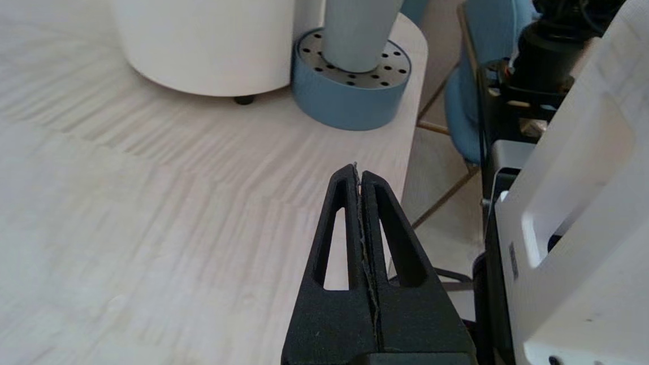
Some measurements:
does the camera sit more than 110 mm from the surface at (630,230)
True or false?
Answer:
true
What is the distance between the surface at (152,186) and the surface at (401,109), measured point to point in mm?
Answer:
271 mm
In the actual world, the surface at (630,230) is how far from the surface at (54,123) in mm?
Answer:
453 mm
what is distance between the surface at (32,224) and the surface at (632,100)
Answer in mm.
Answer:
412 mm
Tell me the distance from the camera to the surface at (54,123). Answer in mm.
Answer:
339 mm
